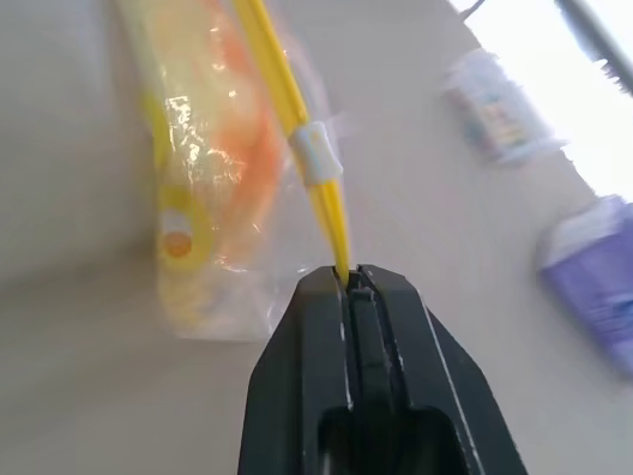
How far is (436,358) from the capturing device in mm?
68

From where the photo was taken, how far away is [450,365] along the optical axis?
0.221 ft

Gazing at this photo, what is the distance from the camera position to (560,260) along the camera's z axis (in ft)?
1.171

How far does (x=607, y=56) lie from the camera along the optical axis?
2.366 ft

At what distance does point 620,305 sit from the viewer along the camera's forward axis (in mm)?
340

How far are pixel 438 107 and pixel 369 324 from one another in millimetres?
373

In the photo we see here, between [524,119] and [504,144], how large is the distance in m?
0.062

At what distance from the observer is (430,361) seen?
0.067 m

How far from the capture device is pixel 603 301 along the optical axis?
1.129 ft

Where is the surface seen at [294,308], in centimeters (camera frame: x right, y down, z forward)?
(-0.4, 1.1, 7.6)

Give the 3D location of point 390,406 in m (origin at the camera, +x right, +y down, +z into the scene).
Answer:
(0.010, 0.023, 0.063)

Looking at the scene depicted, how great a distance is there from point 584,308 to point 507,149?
14.4cm

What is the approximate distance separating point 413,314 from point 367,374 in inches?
0.54

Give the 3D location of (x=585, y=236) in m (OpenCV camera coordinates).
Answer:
(0.205, 0.000, 0.364)

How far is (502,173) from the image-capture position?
1.374ft

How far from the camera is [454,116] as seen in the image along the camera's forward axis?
420 mm

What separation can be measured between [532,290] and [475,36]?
35.9cm
